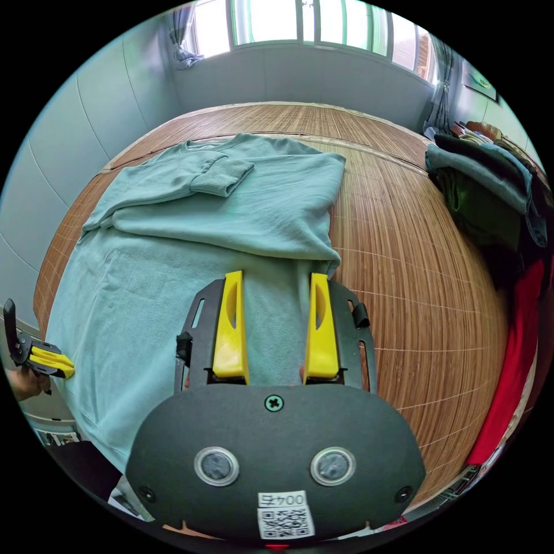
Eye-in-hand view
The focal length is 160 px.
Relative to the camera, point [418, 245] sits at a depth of 7.7 in.
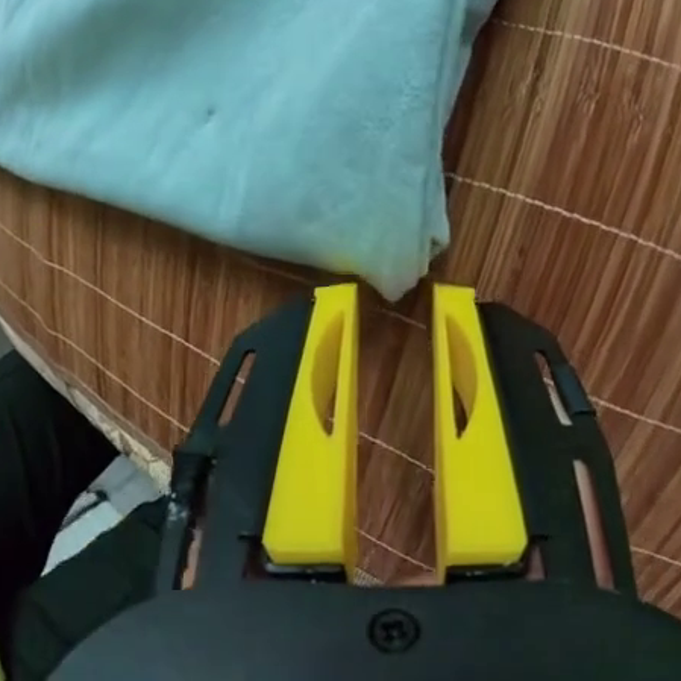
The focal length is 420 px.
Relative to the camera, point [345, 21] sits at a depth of 5.2 in.
